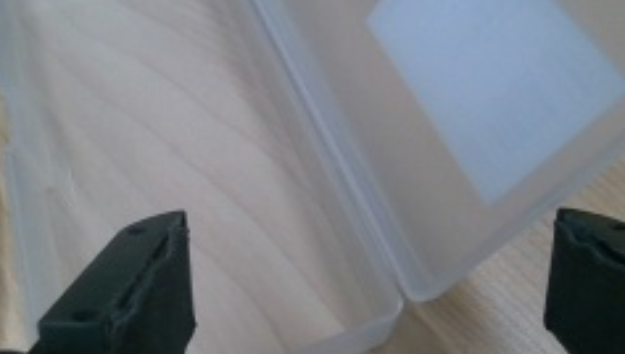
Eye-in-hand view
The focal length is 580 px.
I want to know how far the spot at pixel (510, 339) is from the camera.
12.8 centimeters.
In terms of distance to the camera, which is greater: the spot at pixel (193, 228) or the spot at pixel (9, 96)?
The spot at pixel (9, 96).
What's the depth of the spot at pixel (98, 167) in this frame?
15.7 centimeters.
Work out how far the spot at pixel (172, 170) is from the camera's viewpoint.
15.6 centimeters.
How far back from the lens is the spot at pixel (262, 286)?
13.7 centimeters.
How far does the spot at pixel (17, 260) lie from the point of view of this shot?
14.3 centimeters.
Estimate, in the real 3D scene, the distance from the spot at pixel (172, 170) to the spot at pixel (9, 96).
5.9 centimeters.
